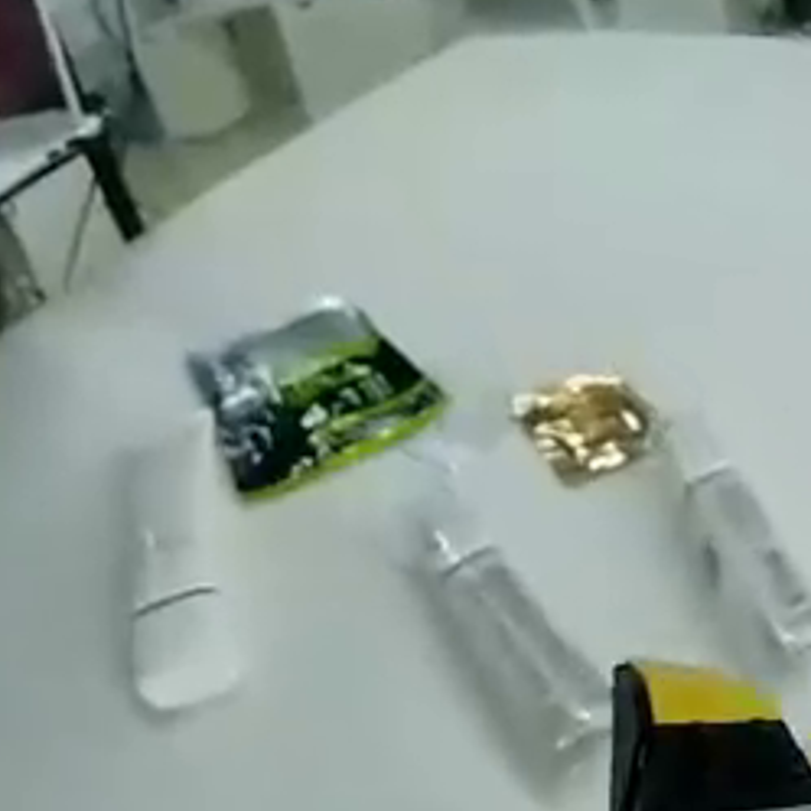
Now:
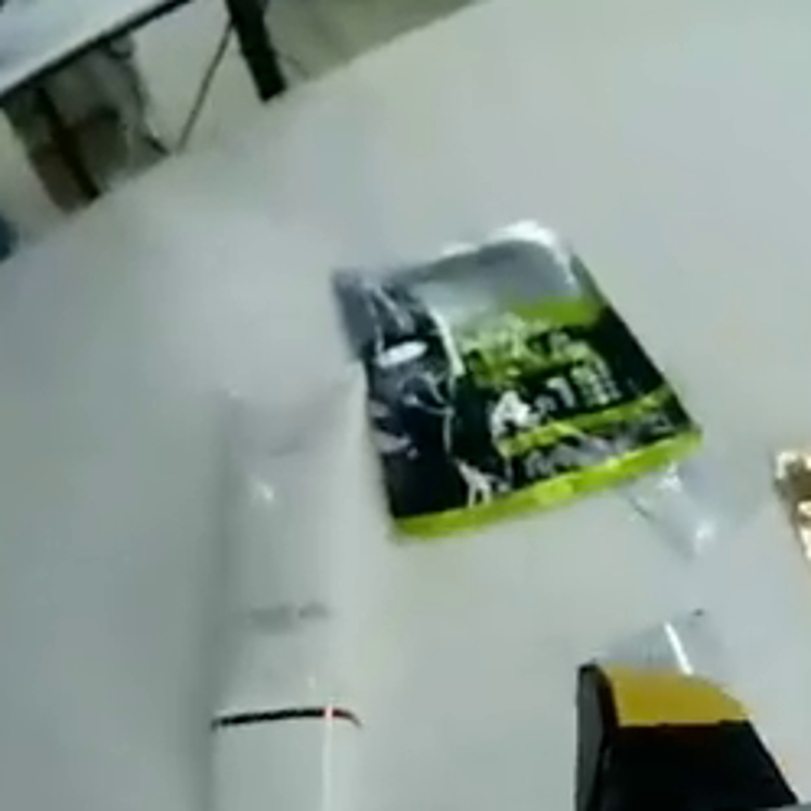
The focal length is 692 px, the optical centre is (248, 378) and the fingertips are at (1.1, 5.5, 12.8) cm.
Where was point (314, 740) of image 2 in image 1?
[203, 611]
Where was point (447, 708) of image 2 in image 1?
[292, 595]
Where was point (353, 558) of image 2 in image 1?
[213, 515]
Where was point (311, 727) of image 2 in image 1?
[200, 602]
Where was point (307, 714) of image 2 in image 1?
[197, 593]
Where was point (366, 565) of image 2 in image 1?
[224, 525]
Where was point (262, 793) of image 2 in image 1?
[169, 651]
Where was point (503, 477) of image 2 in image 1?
[314, 456]
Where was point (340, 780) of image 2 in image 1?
[220, 634]
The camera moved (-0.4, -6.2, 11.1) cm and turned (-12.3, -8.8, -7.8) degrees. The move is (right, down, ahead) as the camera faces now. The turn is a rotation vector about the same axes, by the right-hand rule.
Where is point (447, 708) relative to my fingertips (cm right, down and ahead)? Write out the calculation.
In image 1: (292, 595)
Lens distortion: too large to triangulate
Estimated depth ≈ 18.3 cm
Right of the camera ≈ 5.9 cm
Down from the camera ≈ 9.8 cm
Offset = (right, down, depth) − fingertips = (5.9, 9.8, 18.3) − (1.1, 5.5, 12.8) = (4.8, 4.3, 5.5) cm
Between the fingers? no
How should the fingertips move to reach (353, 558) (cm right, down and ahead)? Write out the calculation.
In image 1: (213, 515)
Lens distortion: small
With the camera's turn undone = (213, 515) rotated by (12.3, 8.8, 7.8) degrees = (311, 366)
Parallax in y = 366 − 558 = -192 px
Pixels from centre = 366 − 378 = -12 px
Depth = (focal length × move down − pixels from centre × move ahead) / parallax = (692 × (-6.2) − (-12) × 11.1) / (-192) = (-4290.4 − (-133.2)) / (-192) = -4157.2 / (-192) = 21.7 cm
Right of the camera ≈ 3.4 cm
Down from the camera ≈ 5.8 cm
Offset = (right, down, depth) − fingertips = (3.4, 5.8, 21.7) − (1.1, 5.5, 12.8) = (2.3, 0.3, 8.9) cm
Between the fingers? no
